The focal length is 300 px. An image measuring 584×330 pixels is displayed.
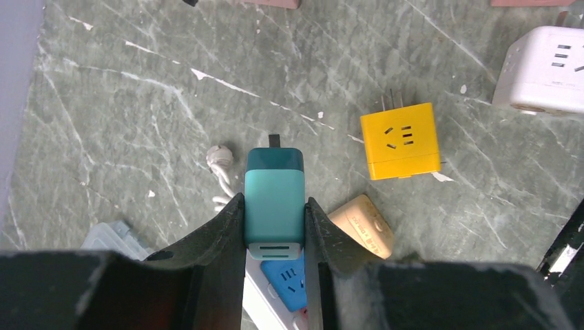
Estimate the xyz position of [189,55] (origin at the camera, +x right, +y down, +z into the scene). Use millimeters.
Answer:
(-127, -140, 372)

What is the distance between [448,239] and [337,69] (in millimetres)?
213

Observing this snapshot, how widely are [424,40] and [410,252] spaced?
0.218m

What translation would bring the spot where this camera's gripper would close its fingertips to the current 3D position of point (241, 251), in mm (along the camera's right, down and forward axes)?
(-13, 14, -38)

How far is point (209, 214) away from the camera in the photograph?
38.7 cm

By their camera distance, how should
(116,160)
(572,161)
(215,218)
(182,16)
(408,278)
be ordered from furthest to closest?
(116,160)
(182,16)
(572,161)
(215,218)
(408,278)

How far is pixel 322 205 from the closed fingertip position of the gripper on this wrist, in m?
0.197

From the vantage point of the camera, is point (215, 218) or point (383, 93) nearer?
point (215, 218)

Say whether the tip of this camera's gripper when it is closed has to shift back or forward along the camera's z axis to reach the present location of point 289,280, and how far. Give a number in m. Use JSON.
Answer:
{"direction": "forward", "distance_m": 0.142}

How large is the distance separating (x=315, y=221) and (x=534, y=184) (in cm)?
27.8

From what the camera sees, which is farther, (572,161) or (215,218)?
(572,161)

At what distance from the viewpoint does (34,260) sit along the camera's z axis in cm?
3.4

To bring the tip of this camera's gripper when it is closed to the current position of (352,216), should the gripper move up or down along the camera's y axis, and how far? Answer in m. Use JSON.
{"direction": "down", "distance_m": 0.028}

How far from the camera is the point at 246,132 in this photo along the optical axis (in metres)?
0.359

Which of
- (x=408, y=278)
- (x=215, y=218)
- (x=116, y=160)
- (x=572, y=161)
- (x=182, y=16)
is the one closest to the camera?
(x=408, y=278)

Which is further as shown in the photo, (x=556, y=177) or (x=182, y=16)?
(x=182, y=16)

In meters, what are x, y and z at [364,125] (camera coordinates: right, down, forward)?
(0.065, -0.036, 0.262)

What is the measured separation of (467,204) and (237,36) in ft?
1.024

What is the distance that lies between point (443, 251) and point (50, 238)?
583 millimetres

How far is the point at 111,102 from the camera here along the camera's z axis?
1.366 ft

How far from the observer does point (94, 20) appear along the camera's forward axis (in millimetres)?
410

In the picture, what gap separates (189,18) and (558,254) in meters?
0.471

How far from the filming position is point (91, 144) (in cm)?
43.5

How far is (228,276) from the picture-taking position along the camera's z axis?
0.293 ft

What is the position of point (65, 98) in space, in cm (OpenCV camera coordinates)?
(-34.0, -10.3, 44.2)

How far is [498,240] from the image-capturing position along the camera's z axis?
29.1 centimetres

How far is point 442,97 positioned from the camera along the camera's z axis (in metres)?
0.293
